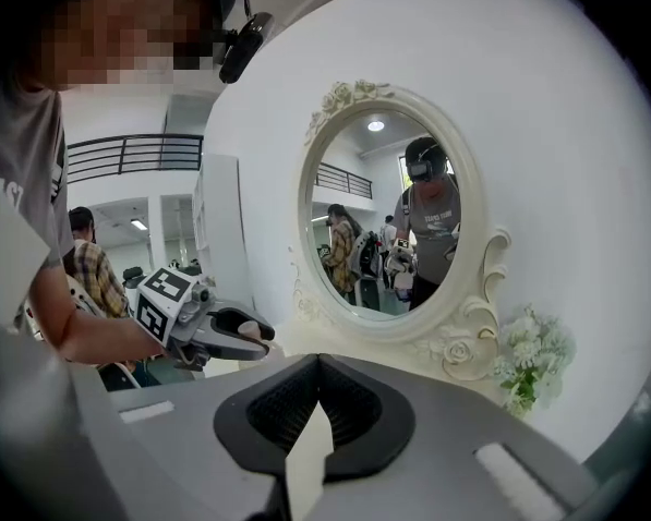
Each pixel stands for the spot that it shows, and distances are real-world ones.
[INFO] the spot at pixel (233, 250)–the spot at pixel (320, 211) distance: 857mm
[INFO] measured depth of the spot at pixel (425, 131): 260mm
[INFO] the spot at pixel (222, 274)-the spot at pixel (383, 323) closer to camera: The spot at pixel (383, 323)
